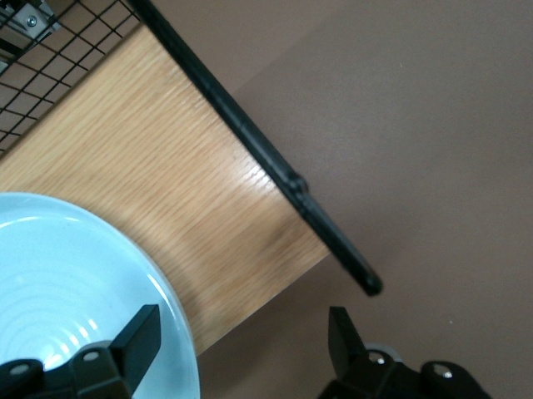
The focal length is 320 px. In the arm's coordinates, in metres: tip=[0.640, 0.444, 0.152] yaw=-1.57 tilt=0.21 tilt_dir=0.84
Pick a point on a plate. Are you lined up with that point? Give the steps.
Plate: at (77, 278)
Spot straight below the gripper: (247, 317)
Offset right in the picture ≈ -0.088 m
Offset up in the picture ≈ 0.020 m
Picture right, in the arm's axes = (cos(yaw), sin(yaw)) = (cos(-1.57), sin(-1.57)) = (0.001, -1.000)
Picture up, in the arm's axes = (-sin(yaw), cos(yaw)) = (1.000, 0.001)
Move = offset right × picture right + offset up × picture up = -0.088 × (0.001, -1.000) + 0.020 × (1.000, 0.001) = (0.020, 0.088) m
Target = tip + move = (0.640, 0.444) + (0.020, 0.088) = (0.660, 0.532) m
Distance to move = √(0.020² + 0.088²) = 0.090 m
Lined up (within 0.02 m)? 0.090 ≥ 0.02, so no
